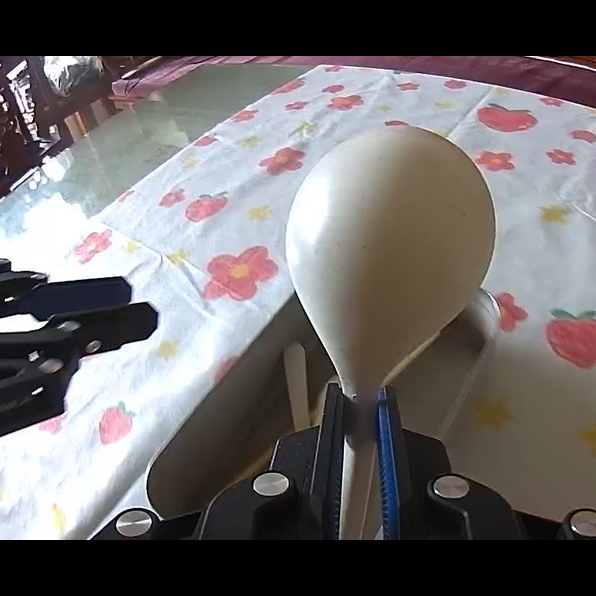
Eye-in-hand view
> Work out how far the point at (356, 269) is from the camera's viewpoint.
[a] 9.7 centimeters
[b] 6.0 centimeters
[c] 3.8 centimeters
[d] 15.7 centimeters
[a]
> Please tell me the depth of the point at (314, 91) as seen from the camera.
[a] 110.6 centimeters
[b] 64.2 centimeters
[b]
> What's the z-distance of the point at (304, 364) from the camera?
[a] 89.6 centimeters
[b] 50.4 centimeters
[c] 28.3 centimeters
[c]
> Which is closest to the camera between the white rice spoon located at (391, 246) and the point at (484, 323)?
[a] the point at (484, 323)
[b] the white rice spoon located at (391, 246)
[b]
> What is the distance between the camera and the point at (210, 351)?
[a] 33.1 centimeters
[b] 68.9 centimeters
[a]
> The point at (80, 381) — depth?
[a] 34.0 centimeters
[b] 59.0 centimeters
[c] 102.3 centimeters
[a]
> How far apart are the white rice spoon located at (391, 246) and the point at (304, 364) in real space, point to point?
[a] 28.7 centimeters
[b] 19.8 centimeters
[b]
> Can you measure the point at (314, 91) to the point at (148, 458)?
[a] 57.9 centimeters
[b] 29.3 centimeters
[a]
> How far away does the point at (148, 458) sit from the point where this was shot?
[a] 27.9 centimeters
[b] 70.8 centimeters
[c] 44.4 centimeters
[a]
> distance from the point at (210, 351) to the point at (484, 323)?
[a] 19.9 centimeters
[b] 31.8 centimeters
[a]
